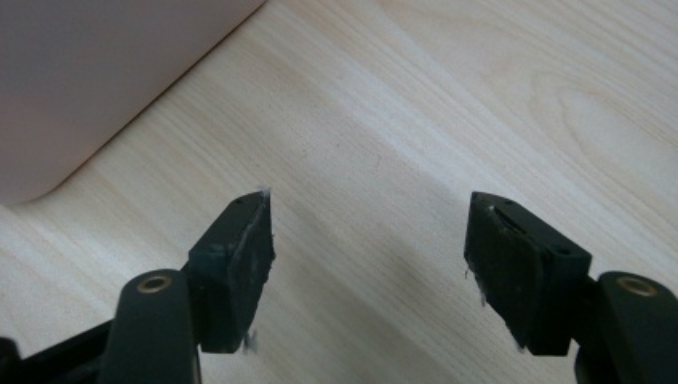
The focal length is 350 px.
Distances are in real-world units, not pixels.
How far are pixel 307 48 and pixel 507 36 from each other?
90 millimetres

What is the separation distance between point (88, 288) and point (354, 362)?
96 mm

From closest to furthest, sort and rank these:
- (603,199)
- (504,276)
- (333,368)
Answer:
1. (504,276)
2. (333,368)
3. (603,199)

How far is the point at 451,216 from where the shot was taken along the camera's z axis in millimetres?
133

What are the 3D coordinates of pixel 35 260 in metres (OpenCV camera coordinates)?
(-0.107, 0.024, 0.122)

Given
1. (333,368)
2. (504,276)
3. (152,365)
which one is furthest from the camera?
(333,368)

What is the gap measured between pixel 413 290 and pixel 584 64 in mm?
127

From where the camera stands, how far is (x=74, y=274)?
12.2cm

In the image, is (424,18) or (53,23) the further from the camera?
(424,18)

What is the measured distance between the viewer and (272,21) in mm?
151

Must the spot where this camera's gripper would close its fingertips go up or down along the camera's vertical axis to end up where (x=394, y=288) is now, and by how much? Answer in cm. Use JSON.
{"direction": "down", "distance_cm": 2.8}

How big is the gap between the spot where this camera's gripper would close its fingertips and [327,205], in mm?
23

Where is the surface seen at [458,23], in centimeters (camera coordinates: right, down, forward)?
(5.4, -7.6, 15.6)

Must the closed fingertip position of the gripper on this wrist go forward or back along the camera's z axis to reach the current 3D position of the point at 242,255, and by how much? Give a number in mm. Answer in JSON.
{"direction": "back", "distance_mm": 39}

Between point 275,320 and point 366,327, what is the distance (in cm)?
3.2

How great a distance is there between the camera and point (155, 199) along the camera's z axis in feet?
0.42

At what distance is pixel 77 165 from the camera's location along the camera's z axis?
5.00 inches

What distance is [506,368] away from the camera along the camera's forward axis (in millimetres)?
120

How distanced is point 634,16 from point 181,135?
21.0cm

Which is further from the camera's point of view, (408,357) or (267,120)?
(267,120)

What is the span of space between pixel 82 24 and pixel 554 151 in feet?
0.56

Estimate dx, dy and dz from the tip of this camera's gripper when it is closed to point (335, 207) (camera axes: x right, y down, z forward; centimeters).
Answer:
(-1.0, -0.1, 1.9)

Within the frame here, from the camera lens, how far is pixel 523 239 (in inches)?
2.85

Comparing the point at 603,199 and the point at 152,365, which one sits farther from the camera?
the point at 603,199

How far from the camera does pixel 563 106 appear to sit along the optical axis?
0.15 metres

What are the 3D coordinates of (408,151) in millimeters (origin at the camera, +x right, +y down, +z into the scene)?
(28, -16, 139)

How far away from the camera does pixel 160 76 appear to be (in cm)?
13.1
